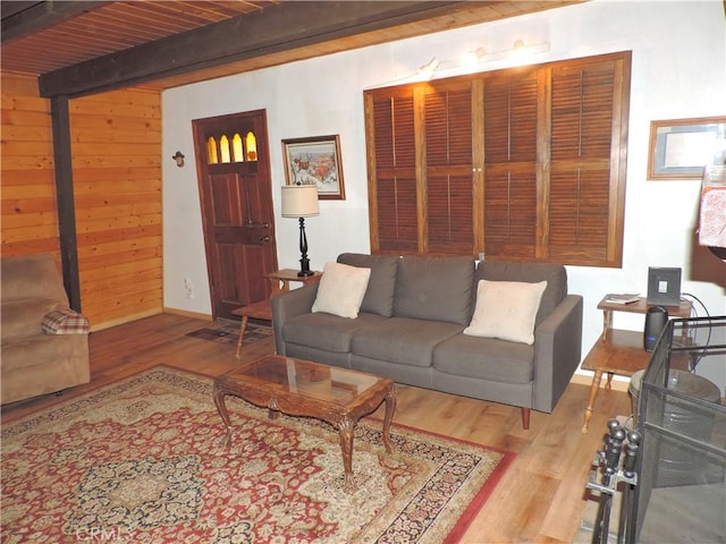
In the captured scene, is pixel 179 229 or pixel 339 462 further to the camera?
pixel 179 229

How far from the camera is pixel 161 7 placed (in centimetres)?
292

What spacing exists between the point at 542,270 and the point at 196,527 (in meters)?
2.46

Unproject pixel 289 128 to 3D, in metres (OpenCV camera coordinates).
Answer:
(-0.65, -1.28, 4.60)

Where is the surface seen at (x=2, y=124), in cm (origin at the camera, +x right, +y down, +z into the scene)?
(-308, -127, 440)

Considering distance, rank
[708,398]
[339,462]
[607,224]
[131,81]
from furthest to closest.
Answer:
1. [131,81]
2. [607,224]
3. [339,462]
4. [708,398]

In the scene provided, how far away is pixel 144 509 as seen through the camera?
2.34m

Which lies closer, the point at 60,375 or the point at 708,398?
the point at 708,398

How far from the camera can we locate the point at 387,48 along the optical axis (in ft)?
12.9

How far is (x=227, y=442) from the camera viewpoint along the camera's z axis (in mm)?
2850

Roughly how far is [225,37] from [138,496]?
8.54ft

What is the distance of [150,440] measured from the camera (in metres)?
2.96

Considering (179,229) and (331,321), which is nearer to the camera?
(331,321)

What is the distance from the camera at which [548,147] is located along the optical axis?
3383 millimetres

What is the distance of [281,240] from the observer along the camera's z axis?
16.0 ft

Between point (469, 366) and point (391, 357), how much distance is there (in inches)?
20.2

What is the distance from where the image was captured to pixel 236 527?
2.19 metres

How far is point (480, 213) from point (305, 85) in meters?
1.92

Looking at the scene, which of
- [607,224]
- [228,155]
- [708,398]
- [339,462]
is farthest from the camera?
[228,155]

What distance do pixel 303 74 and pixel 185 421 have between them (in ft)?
9.69

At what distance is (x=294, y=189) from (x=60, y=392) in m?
2.27

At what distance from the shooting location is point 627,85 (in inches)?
122

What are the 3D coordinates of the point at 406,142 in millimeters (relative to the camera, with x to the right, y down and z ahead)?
(335, -996, 3945)
